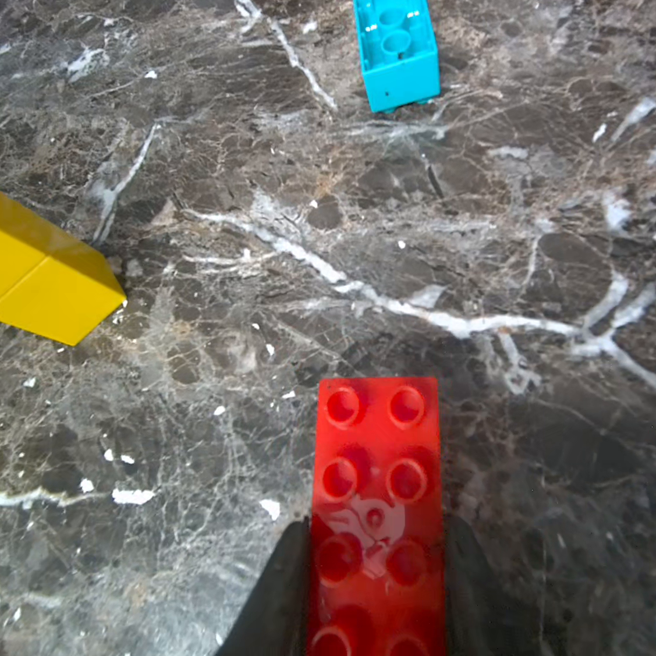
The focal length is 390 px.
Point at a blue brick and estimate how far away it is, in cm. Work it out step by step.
Pixel: (393, 9)
Edge pixels: (359, 52), (434, 35)
Apparent span = sqrt((434 - 359)^2 + (52 - 35)^2) = 77 px
Actual span ≈ 3.3 cm
Depth = focal length * actual span / apparent span = 390 * 3.3 / 77 = 16.7 cm
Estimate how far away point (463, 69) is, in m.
0.184
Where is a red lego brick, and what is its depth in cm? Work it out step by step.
Pixel: (377, 567)
Edge pixels: (312, 516), (442, 516)
Apparent span = 442 - 312 = 130 px
Actual span ≈ 3.0 cm
Depth = focal length * actual span / apparent span = 390 * 3.0 / 130 = 9.0 cm
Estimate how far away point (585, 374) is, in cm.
13.0
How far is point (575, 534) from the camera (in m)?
0.117
